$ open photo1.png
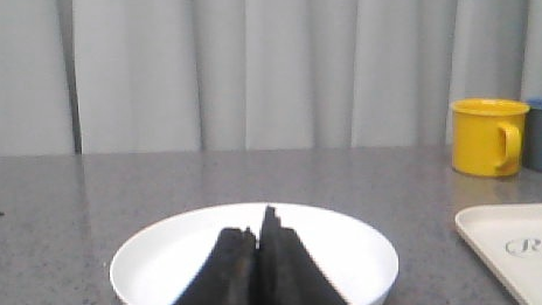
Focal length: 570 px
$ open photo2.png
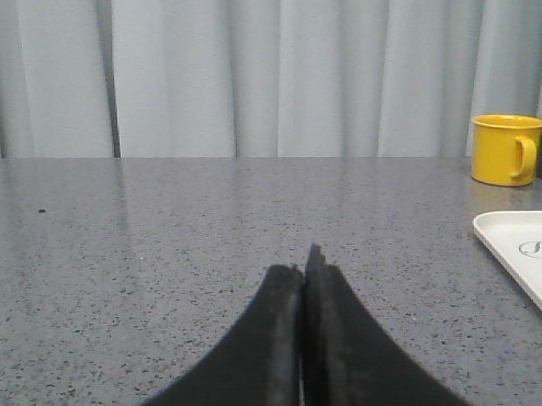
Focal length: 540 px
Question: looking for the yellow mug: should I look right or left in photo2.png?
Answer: right

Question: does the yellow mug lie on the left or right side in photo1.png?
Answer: right

